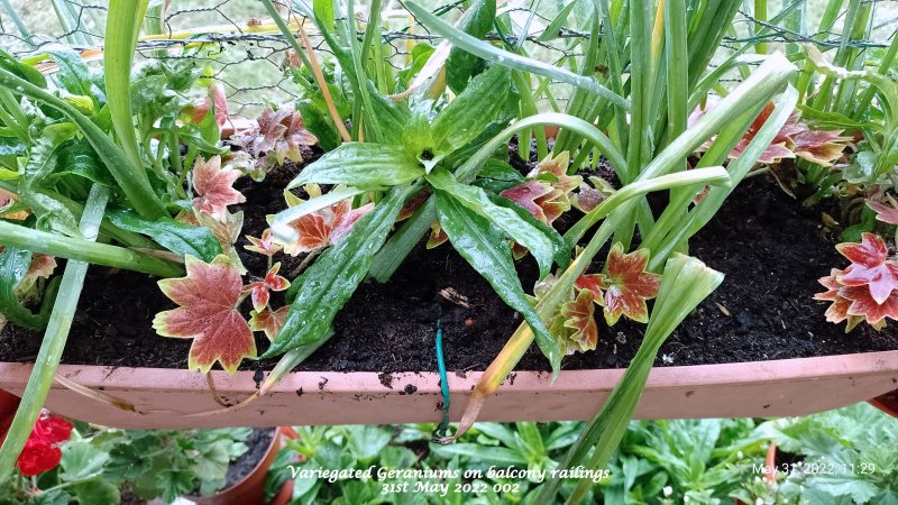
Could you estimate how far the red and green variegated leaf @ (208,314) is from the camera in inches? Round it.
18 inches
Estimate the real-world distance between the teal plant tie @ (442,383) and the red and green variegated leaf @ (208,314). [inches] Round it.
5 inches
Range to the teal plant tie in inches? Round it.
18 inches
